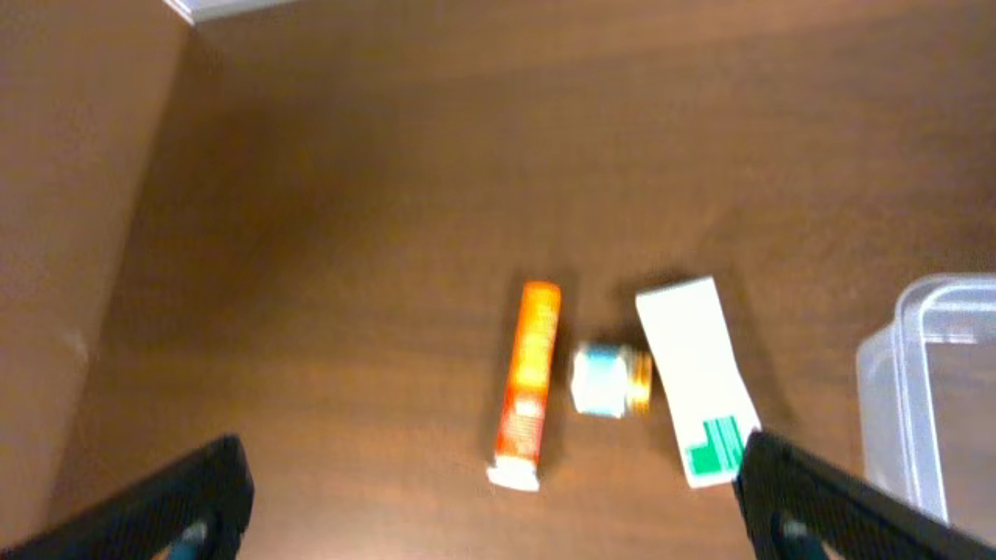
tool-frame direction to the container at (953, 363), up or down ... down
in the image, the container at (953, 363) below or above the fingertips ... above
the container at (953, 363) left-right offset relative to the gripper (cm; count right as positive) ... +27.4
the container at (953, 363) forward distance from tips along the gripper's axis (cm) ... 18.0
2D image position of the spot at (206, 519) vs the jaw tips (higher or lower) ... lower
